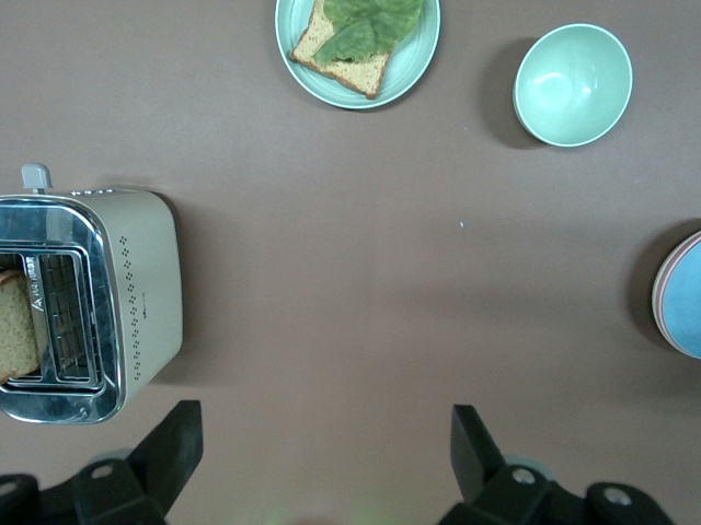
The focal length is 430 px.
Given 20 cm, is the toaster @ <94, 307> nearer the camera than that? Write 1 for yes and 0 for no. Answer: 0
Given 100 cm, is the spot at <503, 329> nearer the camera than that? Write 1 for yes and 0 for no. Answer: 1
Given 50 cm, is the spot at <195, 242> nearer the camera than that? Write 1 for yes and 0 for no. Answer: 0
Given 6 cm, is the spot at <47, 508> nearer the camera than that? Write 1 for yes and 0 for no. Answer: 0
